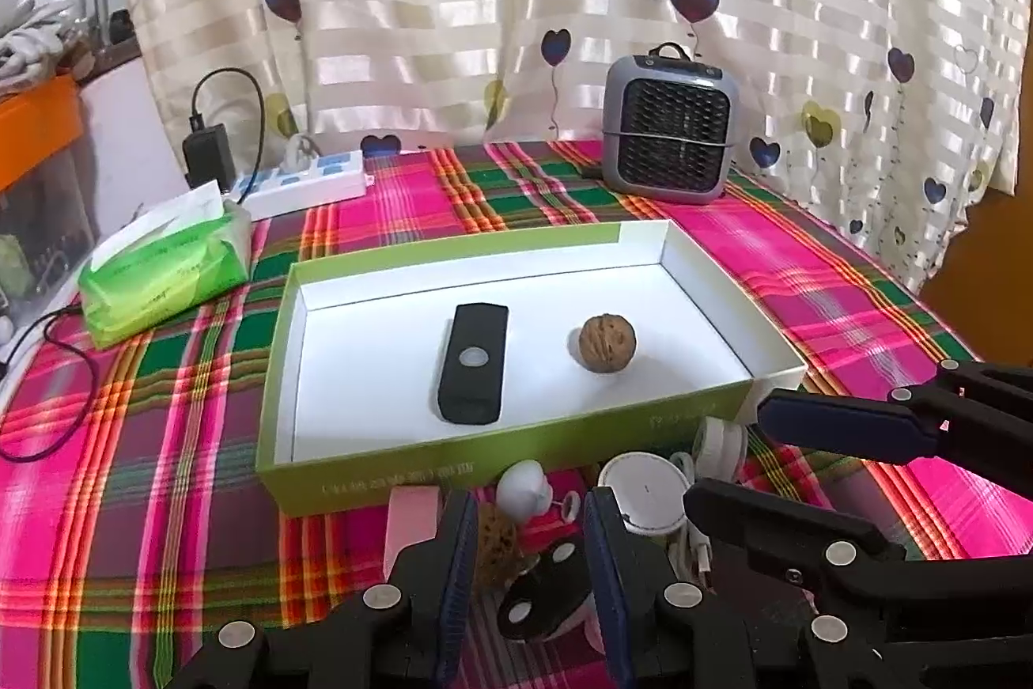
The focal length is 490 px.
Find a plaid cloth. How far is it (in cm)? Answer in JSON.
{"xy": [158, 553], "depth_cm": 15.8}
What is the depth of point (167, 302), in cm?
26.0
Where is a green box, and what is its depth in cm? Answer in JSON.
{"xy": [352, 425], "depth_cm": 21.5}
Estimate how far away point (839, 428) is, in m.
0.13
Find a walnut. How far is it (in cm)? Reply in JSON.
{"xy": [607, 338], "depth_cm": 23.4}
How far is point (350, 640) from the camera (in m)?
0.07
